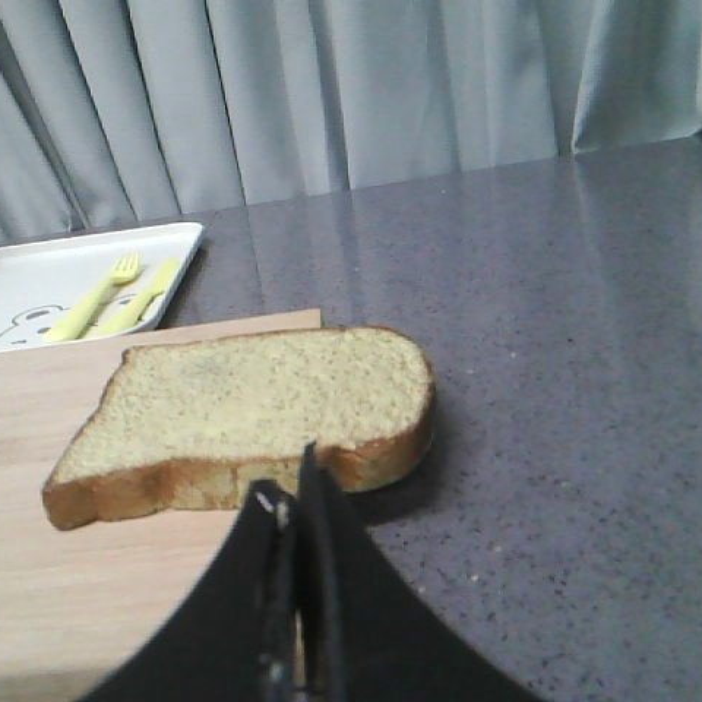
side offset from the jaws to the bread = left by 0.04 m
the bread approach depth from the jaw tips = 0.15 m
